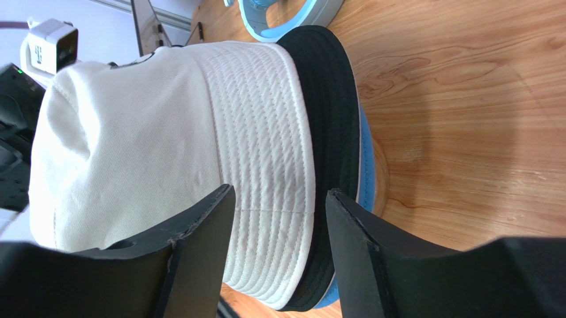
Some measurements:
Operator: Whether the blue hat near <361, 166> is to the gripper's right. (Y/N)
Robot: Y
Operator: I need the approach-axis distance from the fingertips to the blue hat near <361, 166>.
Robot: 2.5 cm
